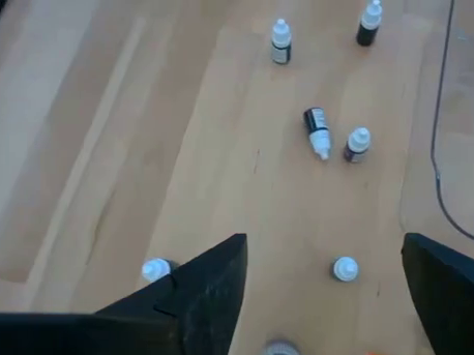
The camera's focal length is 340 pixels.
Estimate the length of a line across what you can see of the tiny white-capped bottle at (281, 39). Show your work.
Real size: about 4.4 cm
Endpoints: (281, 19), (281, 63)
Size in the image = 63 - 19 = 44 px
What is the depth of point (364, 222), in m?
0.297
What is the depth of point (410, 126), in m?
0.322
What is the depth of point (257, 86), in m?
0.336
